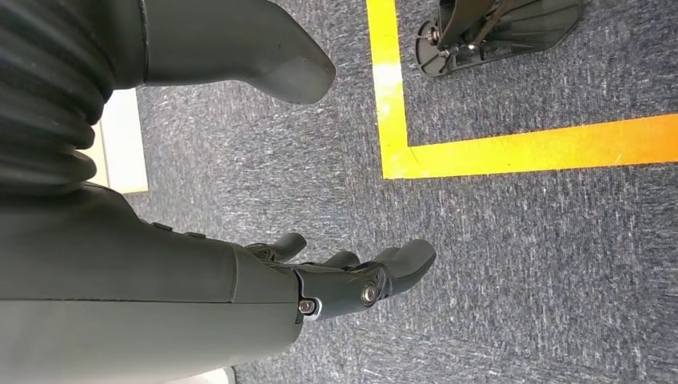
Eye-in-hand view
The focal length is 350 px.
Give me the depth of pixel column 520, row 58. -> 53.5 centimeters
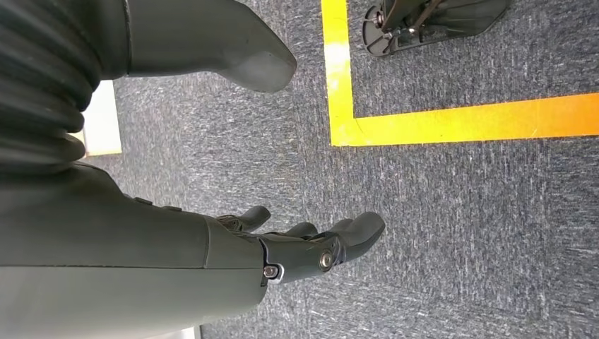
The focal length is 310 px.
Give me the depth of pixel column 186, row 174. -> 110.6 centimeters
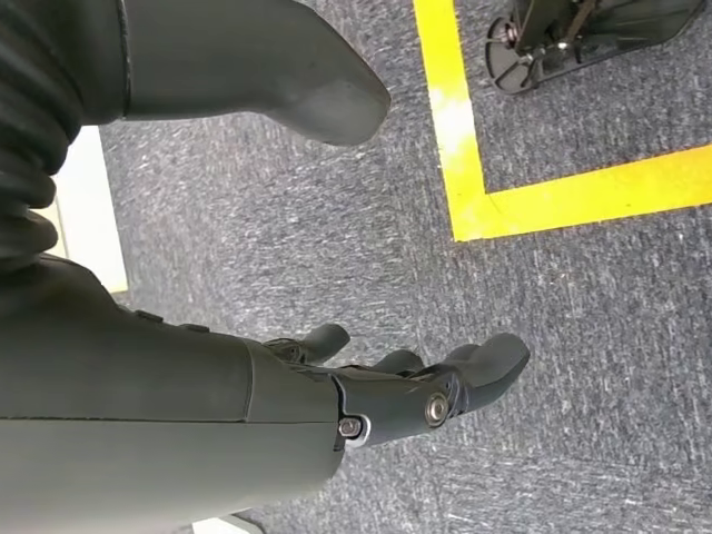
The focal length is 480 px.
Give me the depth of pixel column 171, row 185. -> 121.2 centimeters
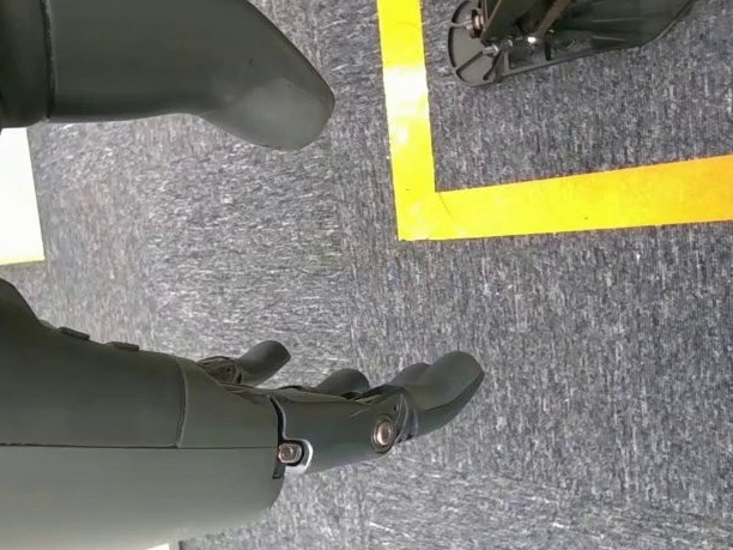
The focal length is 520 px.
Give me the depth of pixel column 302, row 366. -> 86.1 centimeters
